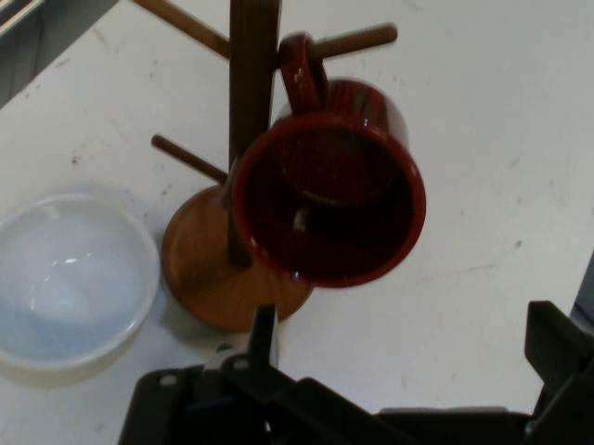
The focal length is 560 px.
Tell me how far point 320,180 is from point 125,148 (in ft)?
0.956

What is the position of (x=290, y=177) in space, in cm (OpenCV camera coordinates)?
(-0.5, -3.0, 37.2)

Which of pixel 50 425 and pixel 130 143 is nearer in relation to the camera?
pixel 50 425

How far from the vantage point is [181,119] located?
23.89 inches

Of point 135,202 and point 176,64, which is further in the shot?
point 176,64

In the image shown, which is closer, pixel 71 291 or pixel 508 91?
pixel 71 291

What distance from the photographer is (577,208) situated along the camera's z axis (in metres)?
0.590

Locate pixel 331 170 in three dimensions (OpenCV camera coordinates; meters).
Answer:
(0.022, -0.034, 0.365)

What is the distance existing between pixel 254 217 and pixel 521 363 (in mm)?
318

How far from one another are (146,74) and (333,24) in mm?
233

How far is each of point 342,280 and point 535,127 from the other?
417 mm

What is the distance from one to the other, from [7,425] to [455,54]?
60.1 cm

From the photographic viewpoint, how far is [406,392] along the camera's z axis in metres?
0.489

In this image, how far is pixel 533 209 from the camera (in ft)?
1.920

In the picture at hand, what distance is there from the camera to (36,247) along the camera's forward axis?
1.641 feet

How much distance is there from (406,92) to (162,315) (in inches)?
14.46

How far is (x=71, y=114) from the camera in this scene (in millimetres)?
598

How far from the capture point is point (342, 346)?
50.4 centimetres

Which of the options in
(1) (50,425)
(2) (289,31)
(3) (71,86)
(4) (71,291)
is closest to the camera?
(1) (50,425)

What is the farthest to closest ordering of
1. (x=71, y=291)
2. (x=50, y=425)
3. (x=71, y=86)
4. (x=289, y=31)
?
(x=289, y=31), (x=71, y=86), (x=71, y=291), (x=50, y=425)

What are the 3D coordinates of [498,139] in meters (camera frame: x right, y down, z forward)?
(0.222, -0.091, 0.625)

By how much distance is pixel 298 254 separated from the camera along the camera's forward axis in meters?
0.343

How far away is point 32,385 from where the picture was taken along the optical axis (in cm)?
46.7
